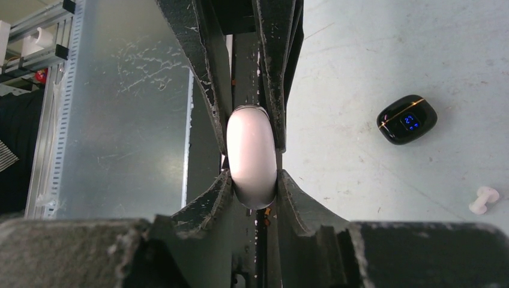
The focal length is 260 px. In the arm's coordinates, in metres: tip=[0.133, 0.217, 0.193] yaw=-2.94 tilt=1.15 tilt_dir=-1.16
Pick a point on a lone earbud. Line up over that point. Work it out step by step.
Lone earbud: at (484, 199)
Spot straight below the gripper: (321, 188)
Gap right in the picture ≈ 0.149 m
Gap up in the picture ≈ -0.015 m
Picture right, in the arm's axes = (cos(yaw), sin(yaw)) = (cos(-2.94), sin(-2.94)) = (-0.980, -0.200)
Picture up, in the arm's axes = (-sin(yaw), cos(yaw)) = (0.200, -0.980)
Move = gap right × picture right + gap up × picture up = 0.149 × (-0.980, -0.200) + (-0.015) × (0.200, -0.980) = (-0.149, -0.015) m
New position = tip + move = (0.133, 0.217) + (-0.149, -0.015) = (-0.016, 0.202) m
Distance to move = √((-0.149)² + (-0.015)²) = 0.150 m
Lined up before the move (within 0.02 m)? 0.150 ≥ 0.02, so no
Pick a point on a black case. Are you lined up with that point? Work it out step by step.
Black case: at (407, 119)
Spot straight below the gripper: (321, 188)
Gap right in the picture ≈ 0.097 m
Gap up in the picture ≈ 0.067 m
Picture right, in the arm's axes = (cos(yaw), sin(yaw)) = (cos(-2.94), sin(-2.94)) = (-0.980, -0.200)
Picture up, in the arm's axes = (-sin(yaw), cos(yaw)) = (0.200, -0.980)
Move = gap right × picture right + gap up × picture up = 0.097 × (-0.980, -0.200) + 0.067 × (0.200, -0.980) = (-0.082, -0.085) m
New position = tip + move = (0.133, 0.217) + (-0.082, -0.085) = (0.051, 0.132) m
Distance to move = √((-0.082)² + (-0.085)²) = 0.118 m
Lined up (within 0.02 m)? 0.118 ≥ 0.02, so no
